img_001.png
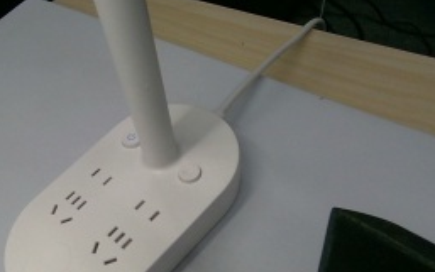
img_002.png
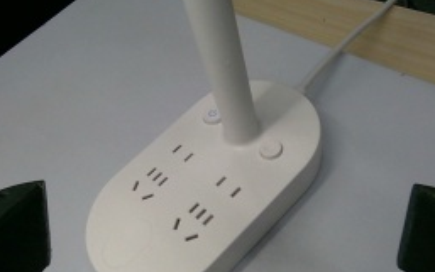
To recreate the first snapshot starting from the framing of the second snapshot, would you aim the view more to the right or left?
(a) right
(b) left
a

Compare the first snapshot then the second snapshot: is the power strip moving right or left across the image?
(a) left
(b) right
b

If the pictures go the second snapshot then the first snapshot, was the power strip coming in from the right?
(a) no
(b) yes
b

